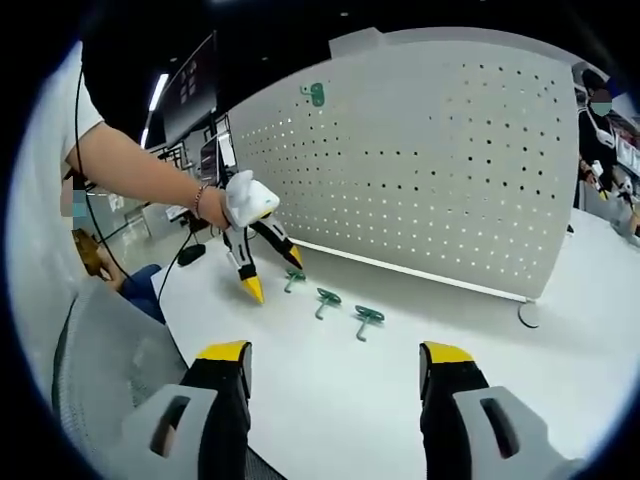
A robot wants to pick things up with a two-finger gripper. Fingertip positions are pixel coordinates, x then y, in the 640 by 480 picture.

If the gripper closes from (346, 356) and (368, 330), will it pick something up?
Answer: No

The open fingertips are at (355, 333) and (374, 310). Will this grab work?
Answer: Yes

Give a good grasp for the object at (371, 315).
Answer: [[344, 311], [395, 323]]

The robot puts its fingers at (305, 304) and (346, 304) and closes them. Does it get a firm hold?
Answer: No

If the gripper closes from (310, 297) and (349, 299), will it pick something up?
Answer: Yes

